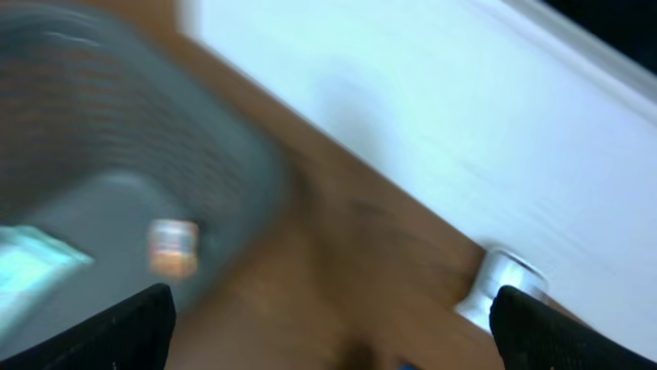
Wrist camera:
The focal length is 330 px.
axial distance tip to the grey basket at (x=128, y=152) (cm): 34.3
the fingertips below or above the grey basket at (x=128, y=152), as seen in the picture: below
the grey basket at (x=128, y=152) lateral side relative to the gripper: left
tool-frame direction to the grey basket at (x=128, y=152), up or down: down
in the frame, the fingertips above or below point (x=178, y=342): above
